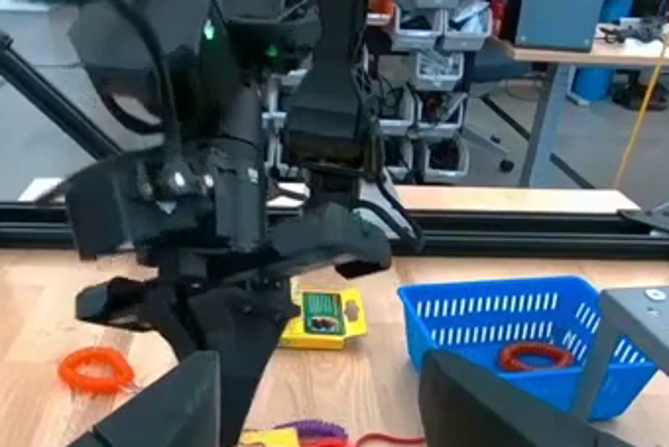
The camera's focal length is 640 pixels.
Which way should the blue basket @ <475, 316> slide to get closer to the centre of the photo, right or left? left
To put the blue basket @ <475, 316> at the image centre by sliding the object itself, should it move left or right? left
